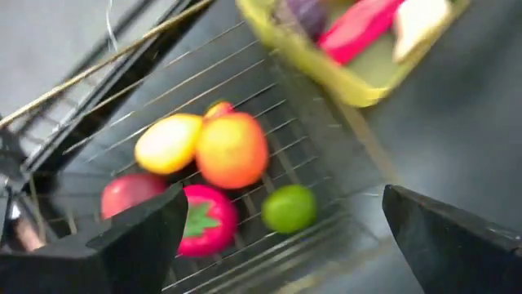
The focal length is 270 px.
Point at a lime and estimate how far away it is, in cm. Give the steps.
Pixel: (290, 210)
Opposite edges: (263, 219), (315, 198)
Size in pixels = sqrt((315 - 263)^2 + (219 - 198)^2) = 56 px
Real size ≈ 5.4 cm
Depth = focal length * real size / size in pixels = 270 * 5.4 / 56 = 26.0 cm
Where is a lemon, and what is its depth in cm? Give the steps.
Pixel: (167, 143)
Opposite edges: (158, 173), (175, 114)
Size in pixels = sqrt((175 - 158)^2 + (173 - 114)^2) = 61 px
Real size ≈ 6.4 cm
Depth = focal length * real size / size in pixels = 270 * 6.4 / 61 = 28.3 cm
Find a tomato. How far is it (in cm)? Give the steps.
Pixel: (207, 229)
Opposite edges: (205, 255), (212, 188)
Size in pixels = sqrt((212 - 205)^2 + (255 - 188)^2) = 67 px
Real size ≈ 6.2 cm
Depth = focal length * real size / size in pixels = 270 * 6.2 / 67 = 25.0 cm
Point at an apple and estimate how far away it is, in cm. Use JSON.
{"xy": [130, 194], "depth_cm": 25.0}
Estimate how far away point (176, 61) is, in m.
0.352
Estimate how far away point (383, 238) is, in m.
0.264
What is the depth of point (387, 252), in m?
0.260
